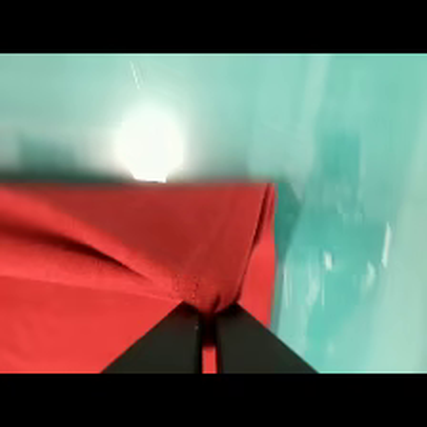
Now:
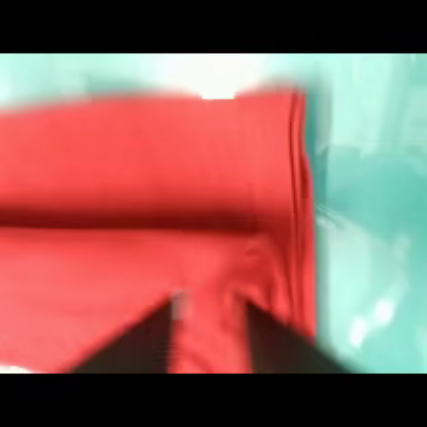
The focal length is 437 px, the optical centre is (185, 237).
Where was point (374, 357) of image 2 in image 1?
out of view
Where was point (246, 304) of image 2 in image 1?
on the gripper
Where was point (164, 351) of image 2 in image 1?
on the gripper
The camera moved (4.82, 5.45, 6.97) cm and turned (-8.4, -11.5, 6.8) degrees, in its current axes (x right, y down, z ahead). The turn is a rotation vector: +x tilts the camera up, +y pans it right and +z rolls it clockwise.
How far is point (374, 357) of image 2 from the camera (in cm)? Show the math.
Match in image 1: out of view, so can't triangulate
Estimated depth ≈ 24.4 cm
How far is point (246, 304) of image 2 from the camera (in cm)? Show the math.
Match in image 1: it moves with the camera, so can't triangulate
Estimated depth ≈ 15.2 cm
